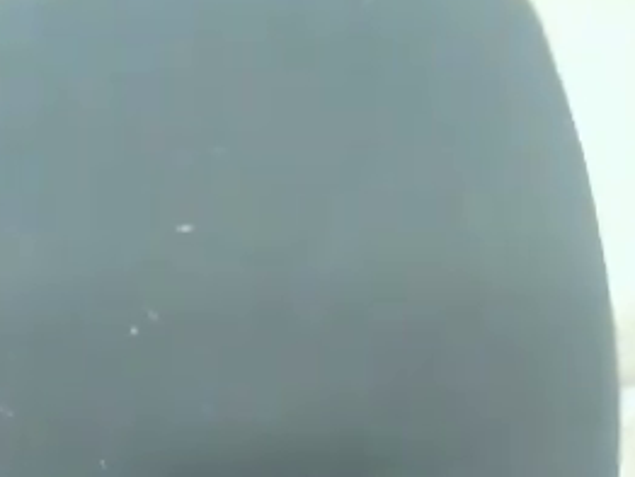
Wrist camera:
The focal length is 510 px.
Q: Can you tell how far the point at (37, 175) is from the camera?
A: 28.0cm
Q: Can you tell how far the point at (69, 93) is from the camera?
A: 30.1cm
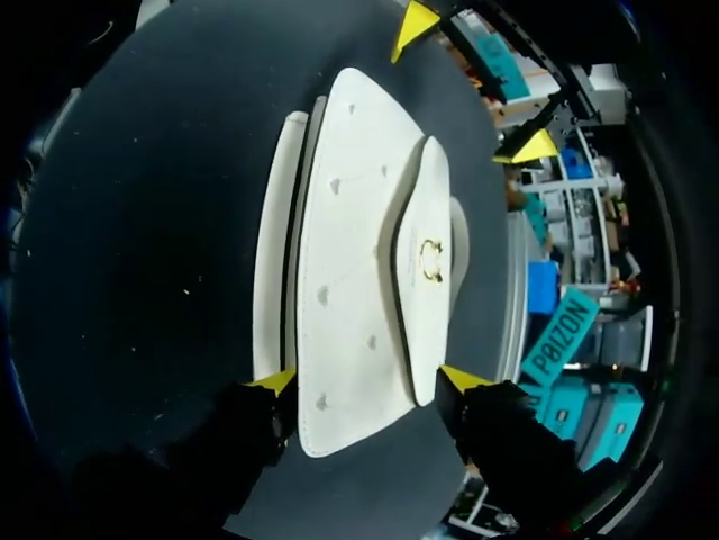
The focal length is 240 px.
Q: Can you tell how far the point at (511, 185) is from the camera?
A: 181.0cm
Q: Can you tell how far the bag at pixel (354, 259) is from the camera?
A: 10.3cm
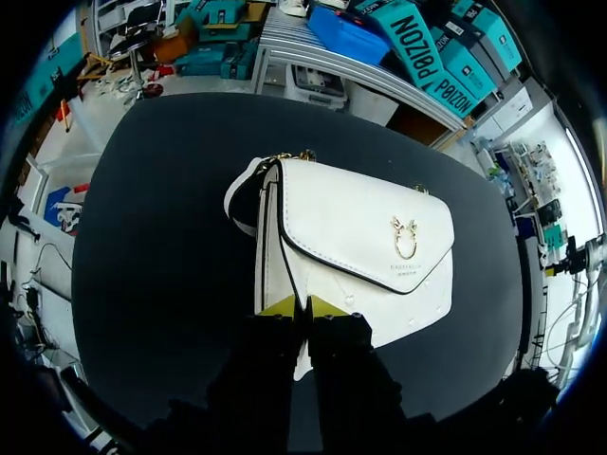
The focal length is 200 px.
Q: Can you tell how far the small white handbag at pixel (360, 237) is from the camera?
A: 13.2cm
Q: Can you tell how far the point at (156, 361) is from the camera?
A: 11.3cm
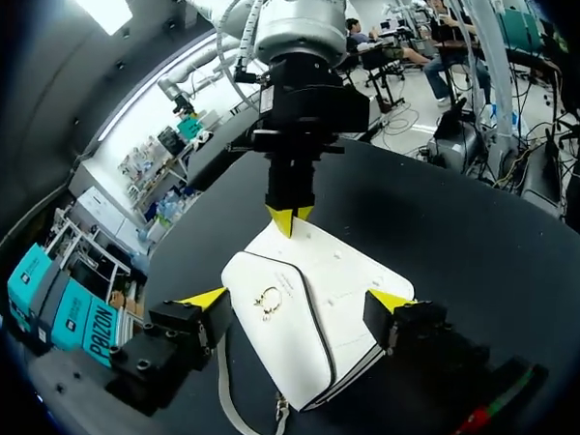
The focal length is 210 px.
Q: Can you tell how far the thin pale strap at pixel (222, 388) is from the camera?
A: 18.5cm
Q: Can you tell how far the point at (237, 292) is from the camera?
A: 21.8cm
